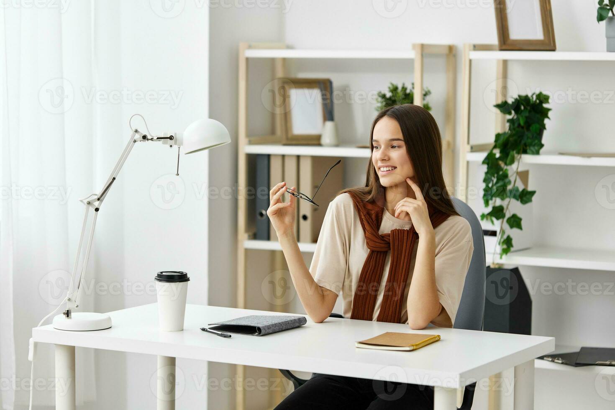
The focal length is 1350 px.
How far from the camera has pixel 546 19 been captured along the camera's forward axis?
4883 millimetres

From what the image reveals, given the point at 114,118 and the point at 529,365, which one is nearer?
the point at 529,365

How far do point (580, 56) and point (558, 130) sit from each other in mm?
599

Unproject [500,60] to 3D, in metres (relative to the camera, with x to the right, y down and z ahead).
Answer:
(0.77, -0.57, 5.34)

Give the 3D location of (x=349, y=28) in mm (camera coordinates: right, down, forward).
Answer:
(181, -769, 5862)

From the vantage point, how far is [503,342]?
3.03 metres

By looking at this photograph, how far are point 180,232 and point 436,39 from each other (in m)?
1.34

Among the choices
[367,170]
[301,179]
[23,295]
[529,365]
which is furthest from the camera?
[301,179]

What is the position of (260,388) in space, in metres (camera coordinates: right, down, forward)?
(-0.21, 0.82, 5.98)

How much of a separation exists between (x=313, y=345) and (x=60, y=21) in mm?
2289

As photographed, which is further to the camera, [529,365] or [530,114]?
[530,114]

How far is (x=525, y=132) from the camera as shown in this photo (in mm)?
4914

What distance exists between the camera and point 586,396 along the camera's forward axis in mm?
5373

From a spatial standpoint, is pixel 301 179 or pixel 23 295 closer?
pixel 23 295

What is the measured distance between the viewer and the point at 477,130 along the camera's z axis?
555cm

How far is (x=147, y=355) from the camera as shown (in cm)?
538

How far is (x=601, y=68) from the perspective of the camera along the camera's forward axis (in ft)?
17.1

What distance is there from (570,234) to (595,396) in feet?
2.14

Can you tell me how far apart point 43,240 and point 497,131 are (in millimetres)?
1868

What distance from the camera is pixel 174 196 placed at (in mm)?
5318

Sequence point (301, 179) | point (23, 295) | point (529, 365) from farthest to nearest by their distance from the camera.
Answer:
point (301, 179) > point (23, 295) > point (529, 365)

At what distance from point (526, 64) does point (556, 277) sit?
863 millimetres

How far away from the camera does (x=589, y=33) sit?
519 cm
